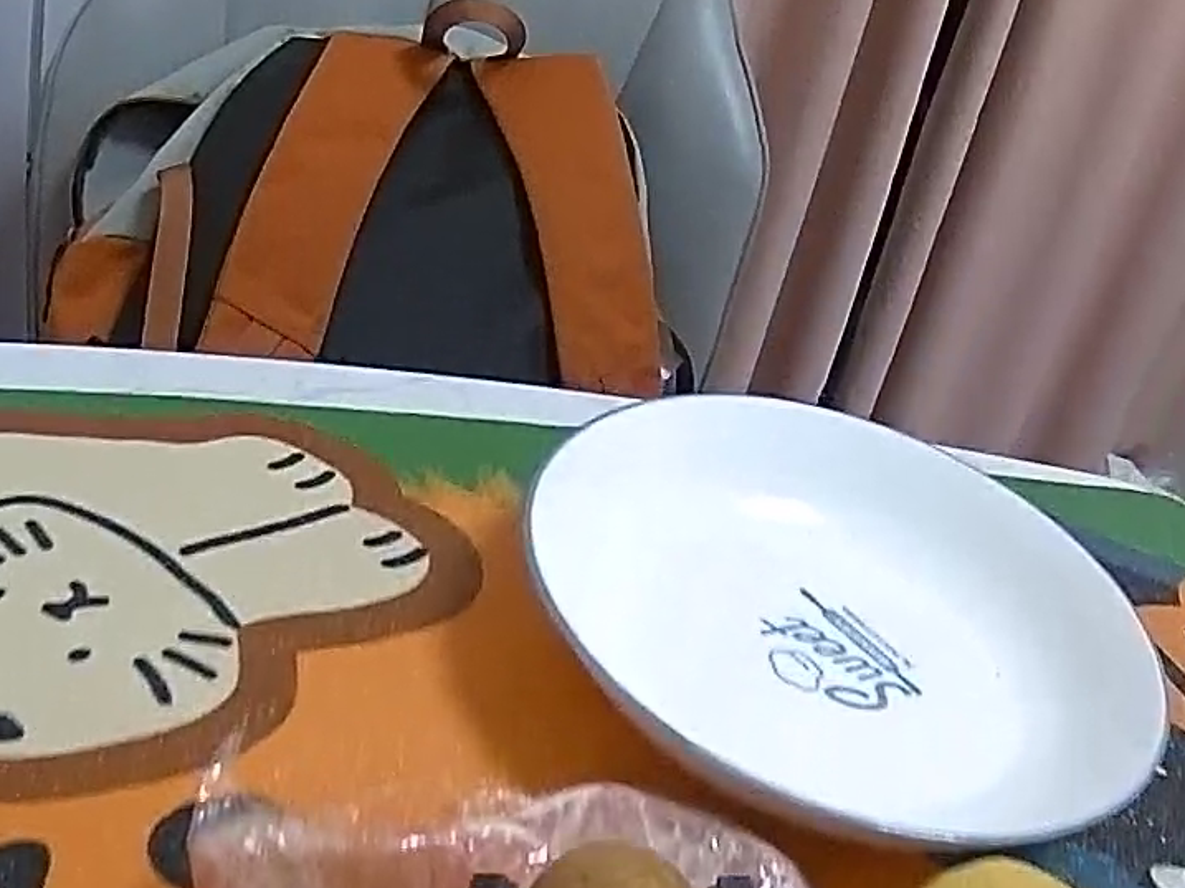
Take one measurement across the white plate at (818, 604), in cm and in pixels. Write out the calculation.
True size ≈ 20.0 cm
Opposite edges: (531, 496), (1158, 753)
Size in the image = sqrt((1158 - 531)^2 + (753 - 496)^2) = 678 px
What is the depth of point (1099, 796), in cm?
31.6
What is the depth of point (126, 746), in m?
0.298
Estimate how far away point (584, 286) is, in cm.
68.1
